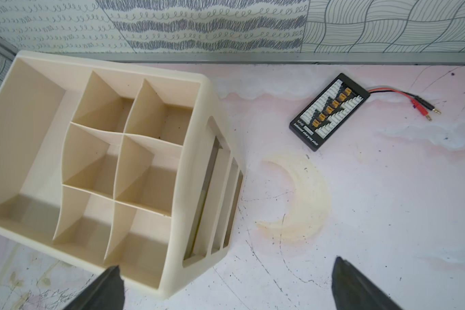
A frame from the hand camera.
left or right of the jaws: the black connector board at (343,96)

From what I can see, right.

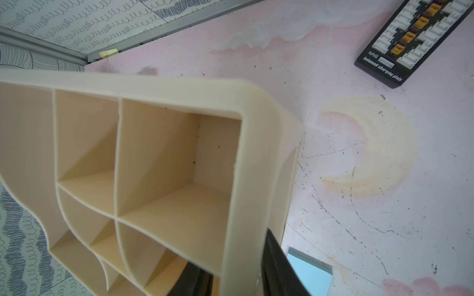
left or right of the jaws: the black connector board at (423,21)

From what I can see, right.

